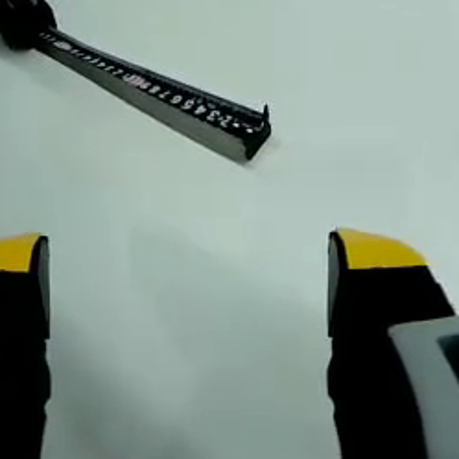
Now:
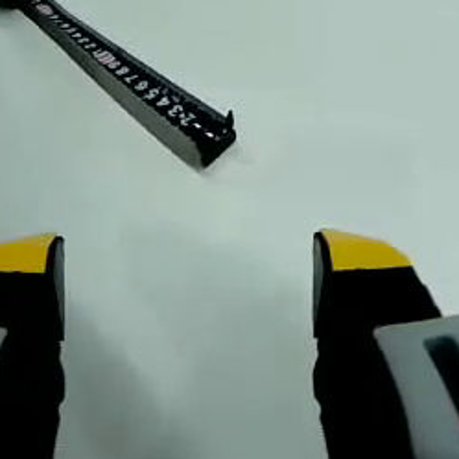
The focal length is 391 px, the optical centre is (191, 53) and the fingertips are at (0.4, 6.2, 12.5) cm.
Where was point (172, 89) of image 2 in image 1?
[206, 97]
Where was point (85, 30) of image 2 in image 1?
[108, 59]
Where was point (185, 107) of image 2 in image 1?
[221, 111]
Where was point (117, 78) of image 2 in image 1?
[151, 96]
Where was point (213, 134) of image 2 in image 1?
[253, 129]
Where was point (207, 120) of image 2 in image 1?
[244, 118]
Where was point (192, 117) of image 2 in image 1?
[230, 118]
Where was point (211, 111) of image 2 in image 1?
[246, 110]
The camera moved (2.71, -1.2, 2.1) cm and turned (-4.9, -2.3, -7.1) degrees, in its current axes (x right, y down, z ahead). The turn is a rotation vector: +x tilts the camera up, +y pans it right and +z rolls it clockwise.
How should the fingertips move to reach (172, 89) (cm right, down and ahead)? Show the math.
In image 1: (206, 97)
Lens distortion: small
With the camera's turn undone = (206, 97) rotated by (4.9, 2.3, 7.1) degrees = (218, 66)
Disparity in x = 218 - 172 = 46 px
Pixels from centre = 218 - 191 = 27 px
Depth = (focal length · move right - pixels from centre · move ahead) / disparity = (391 · 2.71 - 27 · 2.1) / 46 = (1059.61 - 56.7) / 46 = 1002.91 / 46 = 21.8 cm
Right of the camera = (x - centre x) · depth / focal length = (172 - 191) · 21.8 / 391 = -1.1 cm
Down from the camera = (y - centre y) · depth / focal length = (89 - 53) · 21.8 / 391 = 2.0 cm
From the fingertips = (right, down, depth) - fingertips = (-1.1, 2.0, 21.8) - (0.4, 6.2, 12.5) = (-1.5, -4.2, 9.3) cm
Between the fingers? no
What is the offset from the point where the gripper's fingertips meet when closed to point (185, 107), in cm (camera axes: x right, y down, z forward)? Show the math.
In image 1: (221, 111)
Lens distortion: small
With the camera's turn undone = (221, 111) rotated by (4.9, 2.3, 7.1) degrees = (231, 82)
Disparity in x = 231 - 185 = 46 px
Pixels from centre = 231 - 191 = 40 px
Depth = (focal length · move right - pixels from centre · move ahead) / disparity = (391 · 2.71 - 40 · 2.1) / 46 = (1059.61 - 84) / 46 = 975.61 / 46 = 21.2 cm
Right of the camera = (x - centre x) · depth / focal length = (185 - 191) · 21.2 / 391 = -0.3 cm
Down from the camera = (y - centre y) · depth / focal length = (107 - 53) · 21.2 / 391 = 2.9 cm
From the fingertips = (right, down, depth) - fingertips = (-0.3, 2.9, 21.2) - (0.4, 6.2, 12.5) = (-0.7, -3.3, 8.7) cm
Between the fingers? no
